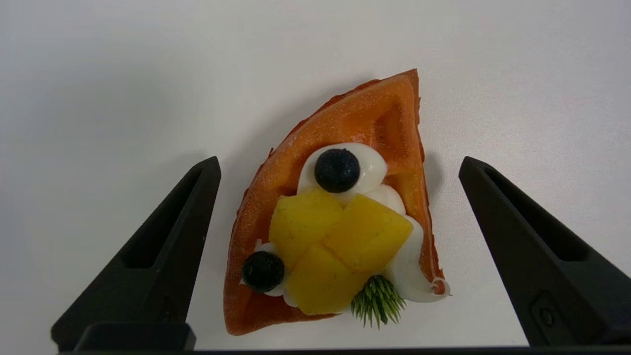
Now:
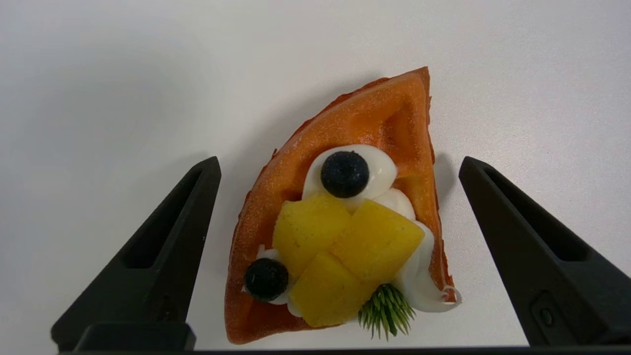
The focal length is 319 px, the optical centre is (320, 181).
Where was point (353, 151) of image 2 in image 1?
[344, 148]
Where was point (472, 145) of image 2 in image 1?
[461, 144]
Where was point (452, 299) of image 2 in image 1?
[442, 290]
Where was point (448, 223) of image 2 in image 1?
[440, 219]
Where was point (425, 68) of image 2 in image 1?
[414, 70]
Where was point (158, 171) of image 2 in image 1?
[160, 170]
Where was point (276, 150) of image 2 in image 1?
[272, 149]
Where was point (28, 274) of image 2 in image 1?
[33, 271]
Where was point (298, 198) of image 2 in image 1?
[293, 193]
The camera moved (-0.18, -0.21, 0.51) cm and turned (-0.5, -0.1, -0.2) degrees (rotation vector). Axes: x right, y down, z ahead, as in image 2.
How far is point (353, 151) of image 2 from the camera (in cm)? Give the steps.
Match in image 1: (344, 148)
Lens distortion: small
With the camera's turn undone = (344, 148) rotated by (0.5, 0.1, 0.2) degrees = (345, 145)
Shift in x = 345 - 353 = -8 px, too small to triangulate
Estimated depth: about 9.2 cm
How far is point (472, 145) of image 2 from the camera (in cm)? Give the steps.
Match in image 1: (461, 144)
Lens distortion: small
With the camera's turn undone = (461, 144) rotated by (0.5, 0.1, 0.2) degrees = (462, 142)
Shift in x = 462 - 472 = -10 px
Pixels from centre = 462 - 320 = 142 px
Depth = (focal length * move right - pixels from centre * move ahead) / shift = (319 * (-0.18) - 142 * 0.51) / (-10) = (-57.42 - 72.42) / (-10) = -129.84 / (-10) = 13.0 cm
